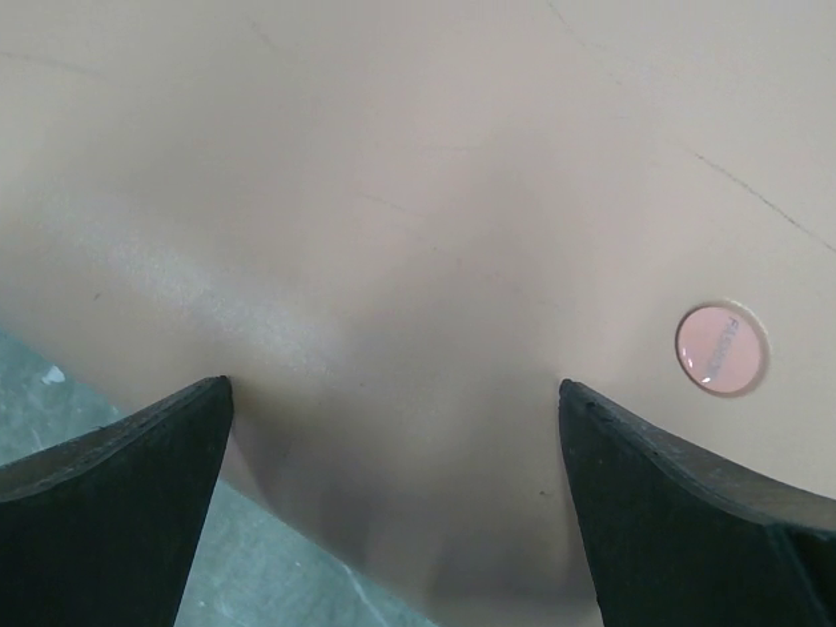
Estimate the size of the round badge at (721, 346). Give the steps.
Real span ≈ 2.6 cm
Opposite edges: (721, 304), (721, 396)
Apparent span = 396 − 304 = 92 px
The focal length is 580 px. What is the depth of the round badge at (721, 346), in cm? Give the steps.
Distance = focal length × real span / apparent span = 580 × 2.6 / 92 = 16.4 cm
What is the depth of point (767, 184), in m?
0.174
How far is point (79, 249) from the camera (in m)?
0.155
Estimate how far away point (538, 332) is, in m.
0.155
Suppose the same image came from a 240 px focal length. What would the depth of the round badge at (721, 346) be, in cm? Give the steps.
Distance = focal length × real span / apparent span = 240 × 2.6 / 92 = 6.8 cm
